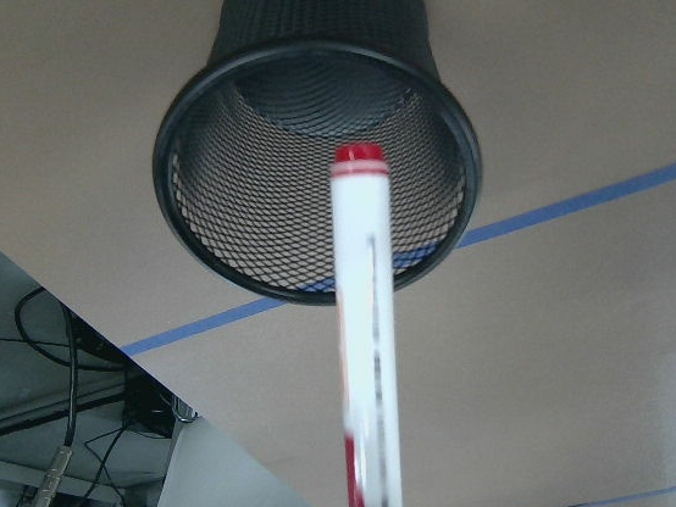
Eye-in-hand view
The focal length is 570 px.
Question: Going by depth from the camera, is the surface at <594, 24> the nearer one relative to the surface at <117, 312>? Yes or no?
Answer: yes

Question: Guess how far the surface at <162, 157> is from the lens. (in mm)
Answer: 160 millimeters

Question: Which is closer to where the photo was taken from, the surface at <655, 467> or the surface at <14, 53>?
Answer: the surface at <14, 53>

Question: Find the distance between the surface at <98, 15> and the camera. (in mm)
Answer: 229 millimeters

